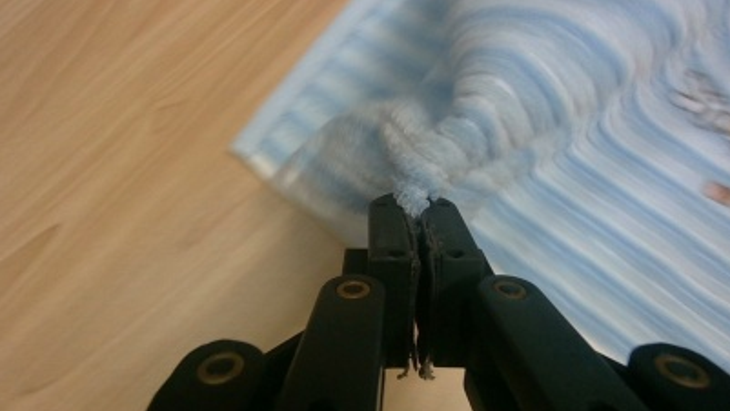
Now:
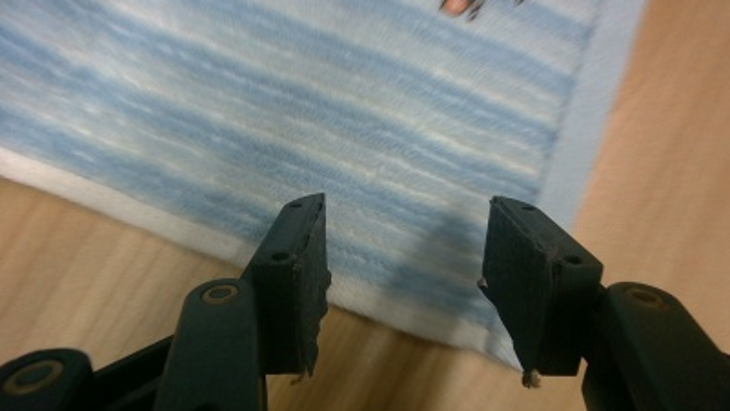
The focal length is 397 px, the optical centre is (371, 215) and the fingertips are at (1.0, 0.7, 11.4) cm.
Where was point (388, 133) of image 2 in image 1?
[653, 265]
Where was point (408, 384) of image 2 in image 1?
out of view
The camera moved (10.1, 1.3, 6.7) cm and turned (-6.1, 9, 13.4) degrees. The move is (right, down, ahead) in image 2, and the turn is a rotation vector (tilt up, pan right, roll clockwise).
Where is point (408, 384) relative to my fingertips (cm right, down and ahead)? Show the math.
Match in image 1: out of view, so can't triangulate
Depth ~ 13.2 cm
Right of the camera = (x - centre x) * depth / focal length = (408 - 371) * 13.2 / 397 = 1.2 cm
Down from the camera = (y - centre y) * depth / focal length = (384 - 215) * 13.2 / 397 = 5.6 cm
Offset = (right, down, depth) - fingertips = (1.2, 5.6, 13.2) - (1.0, 0.7, 11.4) = (0.2, 4.9, 1.8) cm
Between the fingers? no
